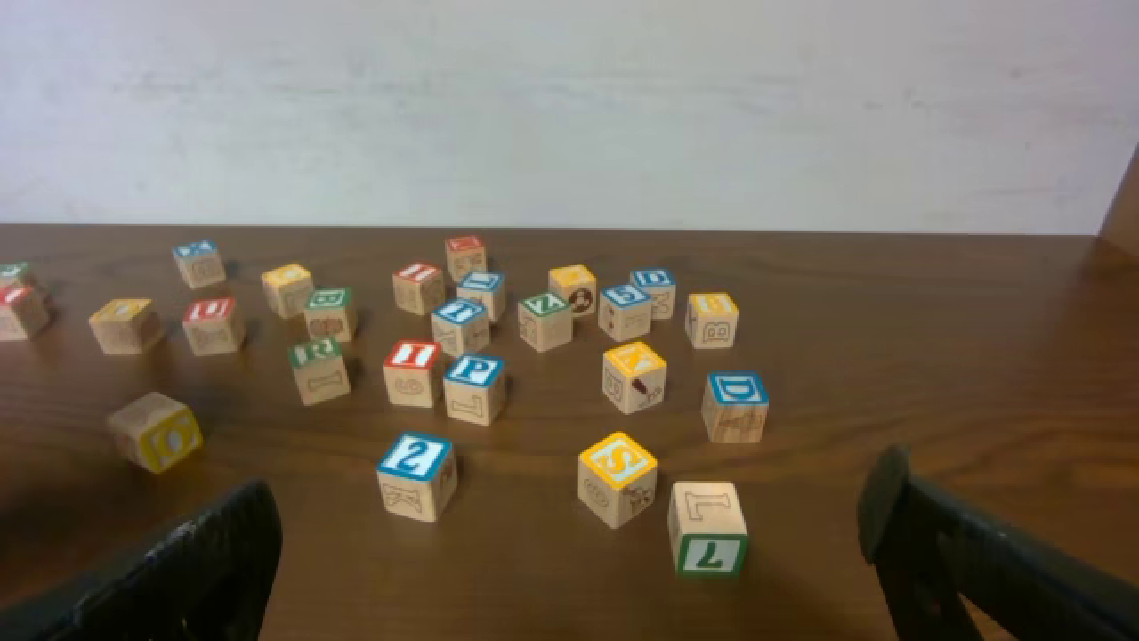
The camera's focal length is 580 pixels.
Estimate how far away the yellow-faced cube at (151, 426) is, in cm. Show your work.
Real size ≈ 4.1 cm
Opposite edges: (137, 401), (173, 463)
Apparent size = √((173 − 137)² + (463 − 401)²) = 72 px
Distance from the camera = focal length × real size ÷ apparent size = 580 × 4.1 ÷ 72 = 33.0 cm
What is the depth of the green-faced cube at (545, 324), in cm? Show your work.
Real size ≈ 4.0 cm
Opposite edges: (543, 292), (548, 347)
Apparent size = √((548 − 543)² + (347 − 292)²) = 55 px
Distance from the camera = focal length × real size ÷ apparent size = 580 × 4.0 ÷ 55 = 42.2 cm
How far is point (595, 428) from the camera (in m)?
0.35
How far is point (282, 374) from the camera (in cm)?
40.0
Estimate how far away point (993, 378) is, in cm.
39.1
